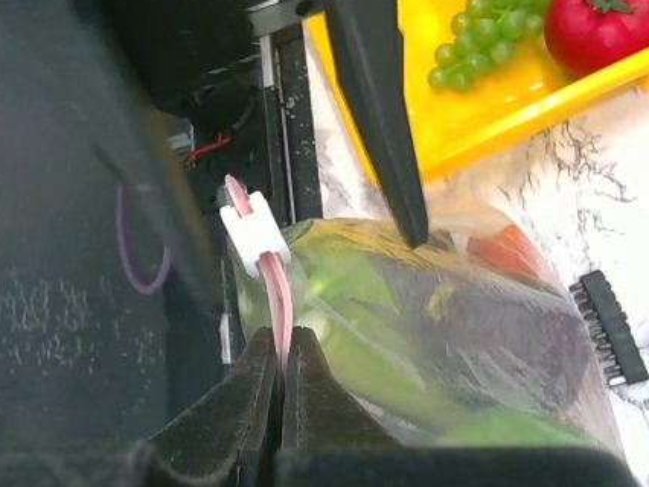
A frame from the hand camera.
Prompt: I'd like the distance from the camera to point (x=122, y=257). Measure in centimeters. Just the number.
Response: 55.4

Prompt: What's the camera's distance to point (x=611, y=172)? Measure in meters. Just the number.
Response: 0.429

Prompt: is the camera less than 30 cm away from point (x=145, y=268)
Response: No.

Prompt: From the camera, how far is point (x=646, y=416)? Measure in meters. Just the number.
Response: 0.384

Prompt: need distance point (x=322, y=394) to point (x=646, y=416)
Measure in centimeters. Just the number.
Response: 36.5

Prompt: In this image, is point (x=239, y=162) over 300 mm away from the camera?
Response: Yes.

